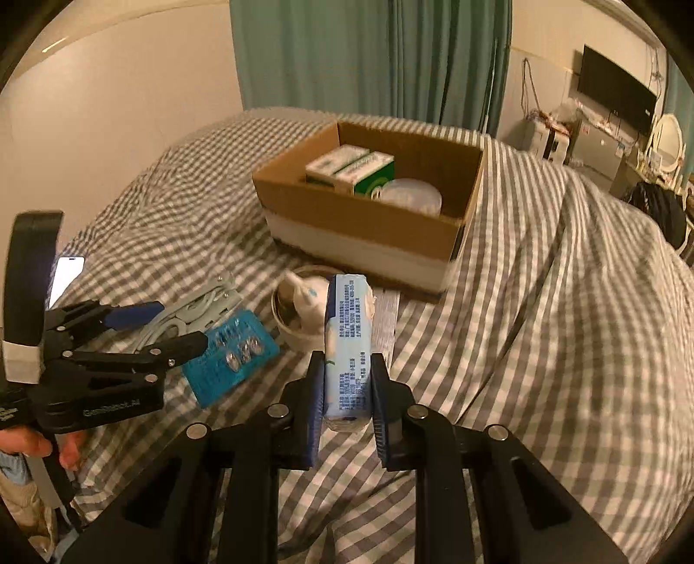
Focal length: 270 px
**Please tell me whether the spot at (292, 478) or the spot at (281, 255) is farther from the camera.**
The spot at (281, 255).

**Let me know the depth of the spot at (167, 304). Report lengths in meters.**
Approx. 0.273 m.

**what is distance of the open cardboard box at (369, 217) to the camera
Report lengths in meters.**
Approx. 0.226 m.

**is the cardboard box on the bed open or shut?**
It's open at the top.

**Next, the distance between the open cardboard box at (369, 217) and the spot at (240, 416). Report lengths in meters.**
Approx. 0.206 m.

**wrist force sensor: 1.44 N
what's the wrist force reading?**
The wrist force sensor reads 1.44 N.

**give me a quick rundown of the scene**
A gripper is holding a slim printed package over a bed with a checked cover, where a box and several small items are lying. A second gripper, with a person's hand by it, comes in from the left. Behind the bed are green curtains and a wall-mounted screen.

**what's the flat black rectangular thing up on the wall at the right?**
It looks like a TV screen.

